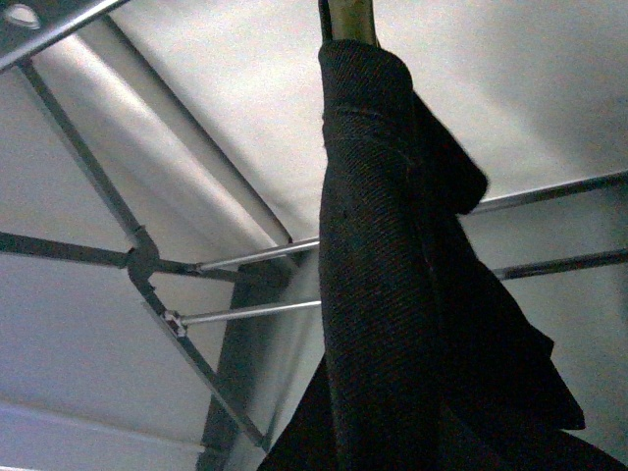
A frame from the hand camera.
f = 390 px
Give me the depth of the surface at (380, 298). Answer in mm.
73 mm
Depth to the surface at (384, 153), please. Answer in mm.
85 mm
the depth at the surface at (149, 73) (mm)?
1112 mm
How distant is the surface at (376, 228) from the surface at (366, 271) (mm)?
9 mm
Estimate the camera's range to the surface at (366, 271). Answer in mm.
75 mm
